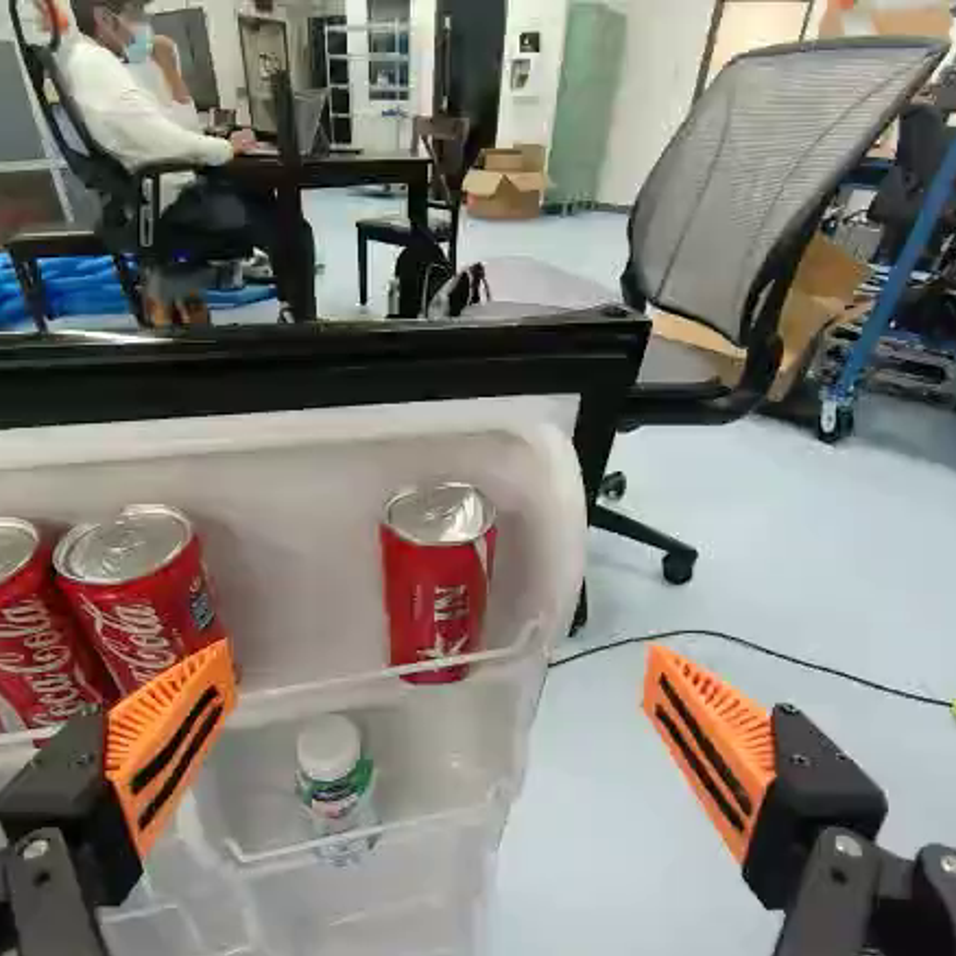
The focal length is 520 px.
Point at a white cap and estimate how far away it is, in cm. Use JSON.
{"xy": [326, 743], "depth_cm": 33.4}
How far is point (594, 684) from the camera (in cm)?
107.7
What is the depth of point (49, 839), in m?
0.103
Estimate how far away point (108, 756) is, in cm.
12.2
